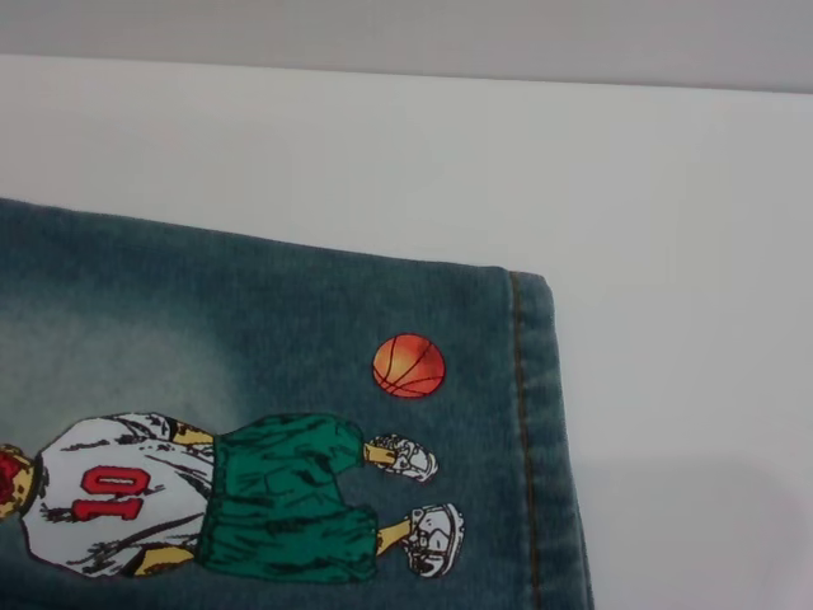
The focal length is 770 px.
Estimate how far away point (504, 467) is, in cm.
26.5
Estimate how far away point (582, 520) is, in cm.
26.1
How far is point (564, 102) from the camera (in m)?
0.391
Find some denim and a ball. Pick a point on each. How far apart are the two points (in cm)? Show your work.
Denim: pixel (216, 331), depth ≈ 28.9 cm
Ball: pixel (408, 365), depth ≈ 28.7 cm
Gap across the image ≈ 7.3 cm
Depth gap = 28.9 - 28.7 = 0.2 cm
Straight-line distance = sqrt(gap across the image^2 + depth gap^2) = sqrt(7.3^2 + 0.2^2) = 7.3 cm
